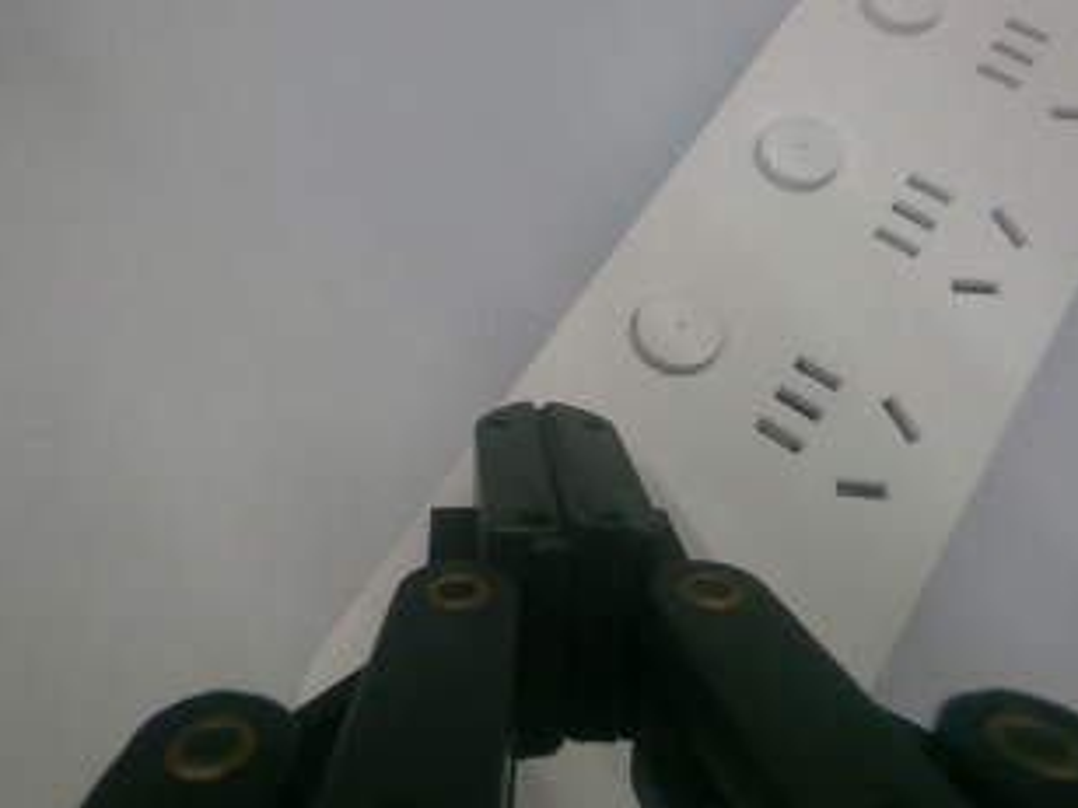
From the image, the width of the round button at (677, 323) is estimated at 0.6 inches.
